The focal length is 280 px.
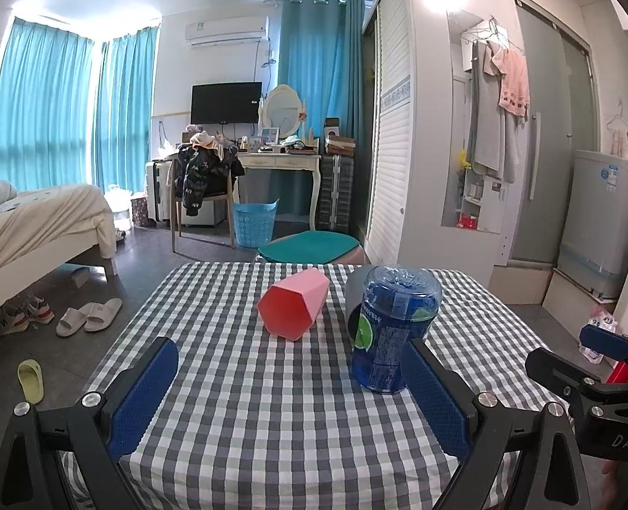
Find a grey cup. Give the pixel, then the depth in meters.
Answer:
[353, 301], 0.309 meters

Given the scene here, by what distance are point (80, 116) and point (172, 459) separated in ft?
12.76

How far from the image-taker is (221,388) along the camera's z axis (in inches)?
9.11

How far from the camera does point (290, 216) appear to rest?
2.82 metres

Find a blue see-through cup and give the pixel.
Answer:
(392, 328)

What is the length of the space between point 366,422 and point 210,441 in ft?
0.43

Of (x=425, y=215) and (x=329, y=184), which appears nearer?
(x=425, y=215)

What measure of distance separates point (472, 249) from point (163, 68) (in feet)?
11.27

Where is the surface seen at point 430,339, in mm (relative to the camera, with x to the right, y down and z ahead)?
(151, 107, 331)

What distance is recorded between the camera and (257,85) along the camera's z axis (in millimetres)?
2403

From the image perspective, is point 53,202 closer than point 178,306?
No

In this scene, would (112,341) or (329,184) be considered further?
(329,184)

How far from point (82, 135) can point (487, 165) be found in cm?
400.5

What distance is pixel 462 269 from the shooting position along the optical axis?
137.4 cm

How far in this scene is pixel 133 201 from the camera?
8.082ft

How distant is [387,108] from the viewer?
1.65 m

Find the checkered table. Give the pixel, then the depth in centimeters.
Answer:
(276,415), 21.1 centimeters

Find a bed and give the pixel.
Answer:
(14, 227)

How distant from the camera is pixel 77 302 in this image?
3.668ft

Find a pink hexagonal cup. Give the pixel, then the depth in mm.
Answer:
[293,303], 304 mm

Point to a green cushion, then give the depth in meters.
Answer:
(308, 246), 0.767 meters

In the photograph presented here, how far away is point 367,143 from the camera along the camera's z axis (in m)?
2.49

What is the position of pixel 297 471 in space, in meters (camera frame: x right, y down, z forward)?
(-0.008, 0.156, 0.160)
